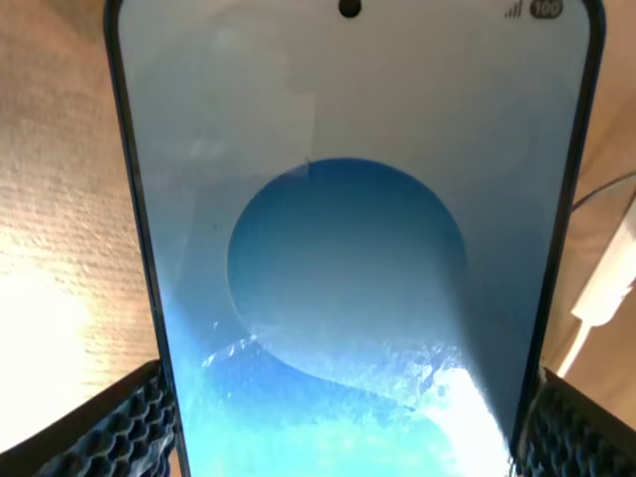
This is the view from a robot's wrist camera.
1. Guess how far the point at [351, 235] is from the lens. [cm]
7.7
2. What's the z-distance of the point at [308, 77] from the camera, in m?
0.068
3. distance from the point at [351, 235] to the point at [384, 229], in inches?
0.2
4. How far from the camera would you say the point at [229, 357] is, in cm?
8.9
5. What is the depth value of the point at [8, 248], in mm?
174
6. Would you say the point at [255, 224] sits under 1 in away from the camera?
no
